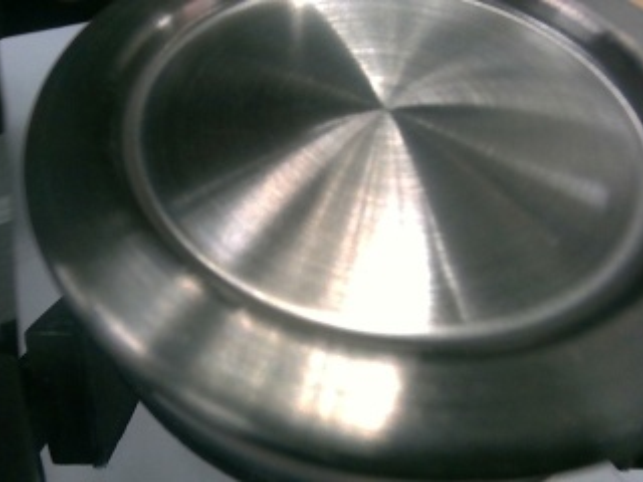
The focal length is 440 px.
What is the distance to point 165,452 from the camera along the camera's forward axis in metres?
0.169

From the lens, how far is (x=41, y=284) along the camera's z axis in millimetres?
214

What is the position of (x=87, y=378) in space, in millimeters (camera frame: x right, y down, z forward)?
(-39, 23, 71)

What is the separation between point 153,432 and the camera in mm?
173

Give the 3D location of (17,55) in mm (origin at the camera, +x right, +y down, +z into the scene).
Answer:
(-250, -153, 342)

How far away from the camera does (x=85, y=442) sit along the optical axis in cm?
7.6

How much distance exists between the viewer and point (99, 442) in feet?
0.254

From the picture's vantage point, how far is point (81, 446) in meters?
0.076

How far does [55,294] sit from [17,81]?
0.213 metres

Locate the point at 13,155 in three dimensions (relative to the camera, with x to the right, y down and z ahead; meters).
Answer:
(-0.202, -0.056, 0.273)

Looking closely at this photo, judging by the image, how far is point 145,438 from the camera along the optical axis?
17.2 centimetres

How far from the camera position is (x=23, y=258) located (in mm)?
223

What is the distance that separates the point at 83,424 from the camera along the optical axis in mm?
74
